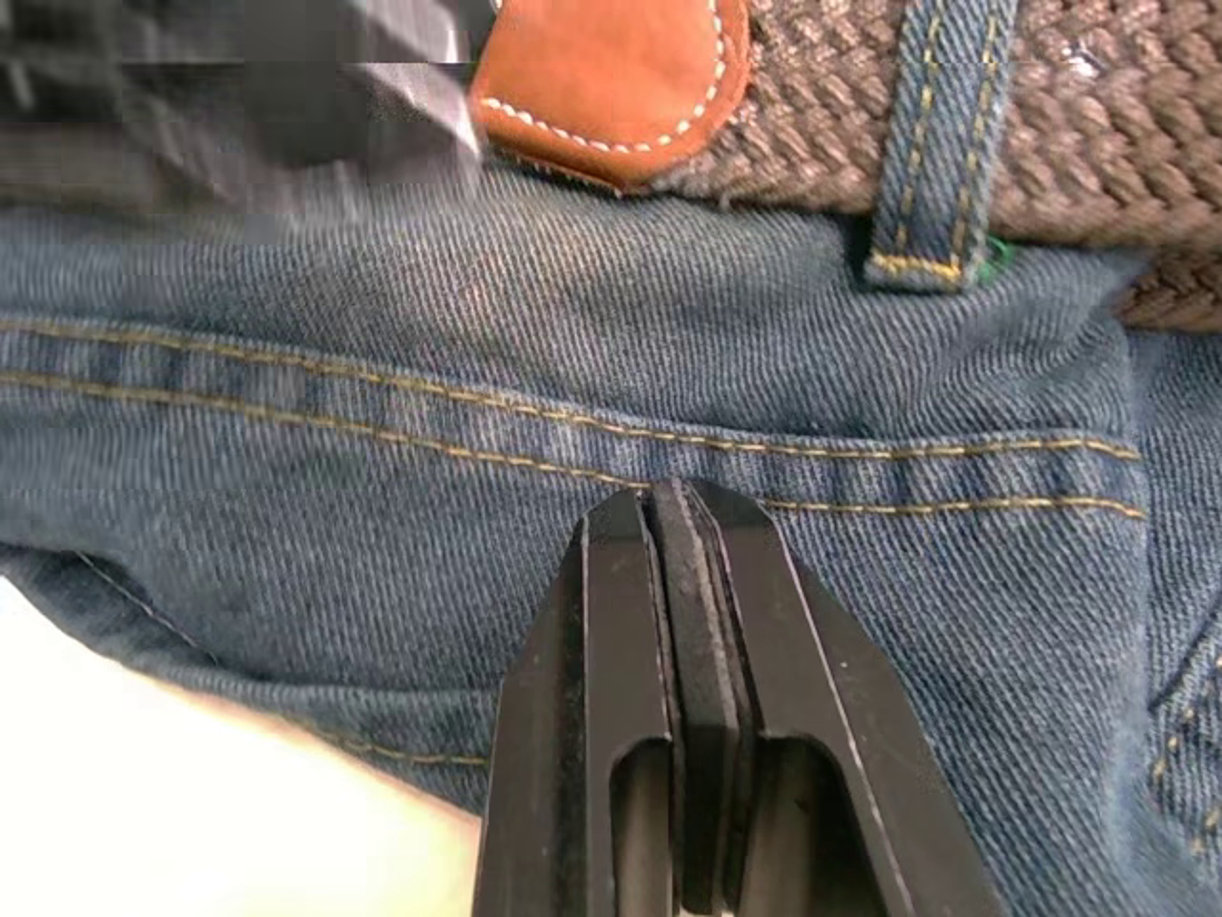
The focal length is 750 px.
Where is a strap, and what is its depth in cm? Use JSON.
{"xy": [930, 218], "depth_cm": 10.0}
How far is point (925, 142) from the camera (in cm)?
9.9
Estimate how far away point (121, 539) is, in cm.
10.1
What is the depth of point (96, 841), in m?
0.096
